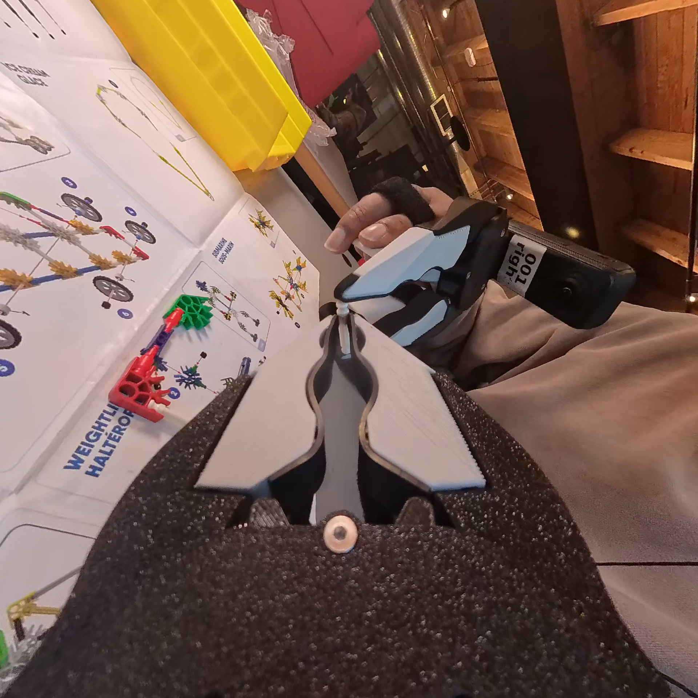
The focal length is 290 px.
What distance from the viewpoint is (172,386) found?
157 millimetres

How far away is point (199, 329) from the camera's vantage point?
0.630ft

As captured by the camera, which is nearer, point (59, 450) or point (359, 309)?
point (59, 450)

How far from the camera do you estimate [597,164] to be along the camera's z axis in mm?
3395

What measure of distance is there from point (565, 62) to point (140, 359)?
4.40m

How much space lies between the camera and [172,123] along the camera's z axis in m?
0.30

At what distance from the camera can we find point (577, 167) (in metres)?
3.41

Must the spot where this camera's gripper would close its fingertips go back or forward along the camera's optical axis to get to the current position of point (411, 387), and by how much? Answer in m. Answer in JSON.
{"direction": "back", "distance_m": 0.061}

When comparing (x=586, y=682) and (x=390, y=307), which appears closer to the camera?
(x=586, y=682)

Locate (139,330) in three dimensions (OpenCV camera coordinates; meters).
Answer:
(-0.113, -0.010, 0.157)

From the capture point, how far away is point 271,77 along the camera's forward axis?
17.78 inches

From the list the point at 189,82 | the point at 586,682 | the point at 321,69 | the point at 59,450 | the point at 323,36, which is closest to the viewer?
the point at 586,682

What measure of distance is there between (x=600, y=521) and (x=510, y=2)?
4520mm

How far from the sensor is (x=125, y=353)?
14.5 cm

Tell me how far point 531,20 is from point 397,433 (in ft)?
14.69

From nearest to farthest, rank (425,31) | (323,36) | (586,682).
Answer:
(586,682) < (323,36) < (425,31)

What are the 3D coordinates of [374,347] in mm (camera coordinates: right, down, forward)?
(10, -1, 111)

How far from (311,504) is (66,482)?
0.13 m

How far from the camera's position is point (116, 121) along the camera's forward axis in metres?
0.23

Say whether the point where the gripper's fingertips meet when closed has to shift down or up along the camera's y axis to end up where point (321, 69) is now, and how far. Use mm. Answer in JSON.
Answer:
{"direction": "up", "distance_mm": 751}

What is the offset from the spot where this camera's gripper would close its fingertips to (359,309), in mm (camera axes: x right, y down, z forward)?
(8, -14, 56)

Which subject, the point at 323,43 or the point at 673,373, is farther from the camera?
the point at 323,43

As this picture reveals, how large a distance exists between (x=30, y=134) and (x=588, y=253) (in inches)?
13.22

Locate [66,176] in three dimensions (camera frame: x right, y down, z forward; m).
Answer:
(-0.162, -0.099, 0.168)

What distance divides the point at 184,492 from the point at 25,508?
0.08 m

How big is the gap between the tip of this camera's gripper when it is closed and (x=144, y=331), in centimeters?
11.2

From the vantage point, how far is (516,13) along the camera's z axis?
9.262ft
